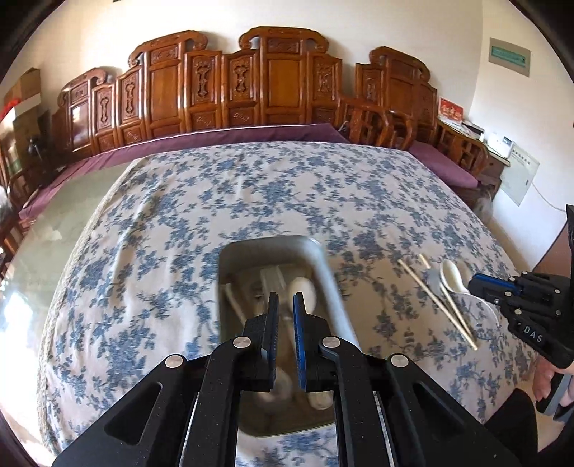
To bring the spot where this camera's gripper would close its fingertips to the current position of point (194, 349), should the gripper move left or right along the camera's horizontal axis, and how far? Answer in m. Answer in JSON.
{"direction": "left", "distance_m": 0.104}

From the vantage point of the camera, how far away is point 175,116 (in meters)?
1.020

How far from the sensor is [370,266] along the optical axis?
315mm

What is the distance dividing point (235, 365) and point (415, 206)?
51.3cm

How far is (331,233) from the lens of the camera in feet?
1.180

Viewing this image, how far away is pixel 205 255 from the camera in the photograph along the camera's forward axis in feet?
1.022

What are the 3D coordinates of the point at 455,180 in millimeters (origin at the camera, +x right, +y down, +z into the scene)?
(890, -335, 878)

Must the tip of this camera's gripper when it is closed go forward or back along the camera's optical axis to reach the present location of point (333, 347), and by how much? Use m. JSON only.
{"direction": "back", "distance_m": 0.054}

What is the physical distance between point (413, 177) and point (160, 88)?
137.8cm

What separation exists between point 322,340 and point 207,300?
21.5cm

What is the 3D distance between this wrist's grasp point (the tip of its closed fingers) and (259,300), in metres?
0.141

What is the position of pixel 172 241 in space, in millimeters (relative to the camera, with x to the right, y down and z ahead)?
(-186, -4, 325)

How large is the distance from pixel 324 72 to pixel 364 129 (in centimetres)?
51.0

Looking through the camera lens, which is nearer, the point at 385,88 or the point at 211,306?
the point at 211,306

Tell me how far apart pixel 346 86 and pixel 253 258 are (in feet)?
4.538

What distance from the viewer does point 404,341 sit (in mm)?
231

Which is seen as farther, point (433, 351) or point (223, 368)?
point (433, 351)

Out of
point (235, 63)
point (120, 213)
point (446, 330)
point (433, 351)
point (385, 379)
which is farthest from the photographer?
point (235, 63)

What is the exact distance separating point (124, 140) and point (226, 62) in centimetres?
79.0

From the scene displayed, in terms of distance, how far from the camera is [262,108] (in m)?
1.094

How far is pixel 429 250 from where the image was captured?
347mm

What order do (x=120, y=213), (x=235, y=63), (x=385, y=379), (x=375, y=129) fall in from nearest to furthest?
(x=385, y=379), (x=120, y=213), (x=375, y=129), (x=235, y=63)

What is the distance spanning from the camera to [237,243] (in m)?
0.259

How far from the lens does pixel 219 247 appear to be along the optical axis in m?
0.324

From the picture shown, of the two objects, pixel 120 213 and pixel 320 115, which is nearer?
pixel 120 213

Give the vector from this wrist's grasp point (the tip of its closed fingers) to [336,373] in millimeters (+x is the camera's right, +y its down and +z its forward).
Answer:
(18, 11, -63)

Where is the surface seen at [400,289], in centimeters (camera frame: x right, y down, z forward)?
(16.5, 6.5, 28.7)
